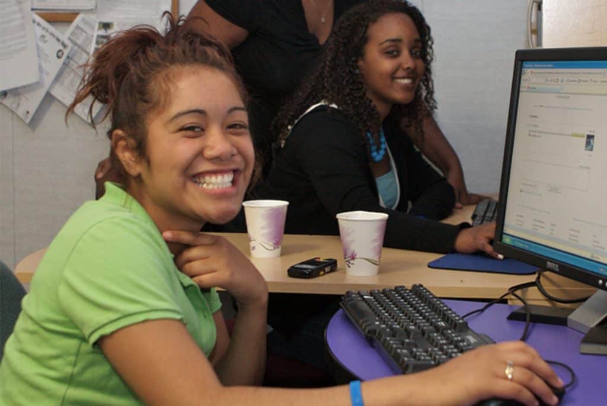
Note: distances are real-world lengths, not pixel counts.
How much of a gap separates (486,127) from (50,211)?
1.77 m

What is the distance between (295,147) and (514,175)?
797 mm

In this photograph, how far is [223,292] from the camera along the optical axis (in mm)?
2445

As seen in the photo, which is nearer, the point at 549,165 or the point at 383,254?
the point at 549,165

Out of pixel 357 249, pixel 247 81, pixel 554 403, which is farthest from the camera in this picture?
pixel 247 81

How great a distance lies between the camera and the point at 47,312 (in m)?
0.98

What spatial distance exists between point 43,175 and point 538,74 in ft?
7.77

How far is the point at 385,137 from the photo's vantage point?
2.22 m

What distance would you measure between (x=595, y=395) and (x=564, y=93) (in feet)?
1.66

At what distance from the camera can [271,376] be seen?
1.59 m

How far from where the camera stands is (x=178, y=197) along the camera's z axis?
109 cm

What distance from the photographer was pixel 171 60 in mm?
1117

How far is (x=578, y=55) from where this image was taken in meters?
1.20

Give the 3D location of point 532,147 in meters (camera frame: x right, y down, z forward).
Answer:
(0.38, -0.09, 1.31)

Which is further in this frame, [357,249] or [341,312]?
[357,249]

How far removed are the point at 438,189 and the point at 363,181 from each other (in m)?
0.54

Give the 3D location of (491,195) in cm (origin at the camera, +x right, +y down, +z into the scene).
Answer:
(67, -3, 281)

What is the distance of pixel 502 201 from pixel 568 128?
0.70 ft

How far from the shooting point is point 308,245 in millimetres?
1864

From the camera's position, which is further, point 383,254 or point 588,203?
point 383,254

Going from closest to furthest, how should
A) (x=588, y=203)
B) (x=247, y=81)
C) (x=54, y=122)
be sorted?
(x=588, y=203), (x=247, y=81), (x=54, y=122)

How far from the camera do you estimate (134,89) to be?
111cm

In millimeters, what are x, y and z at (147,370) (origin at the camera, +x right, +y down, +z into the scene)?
(-172, 185, 873)
